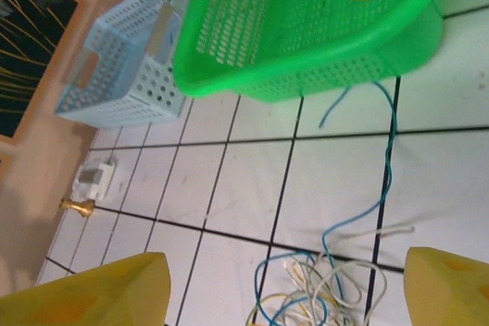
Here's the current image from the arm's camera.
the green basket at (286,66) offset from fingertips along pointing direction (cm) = 17.6
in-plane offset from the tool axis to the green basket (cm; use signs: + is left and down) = [-0.4, -0.3]
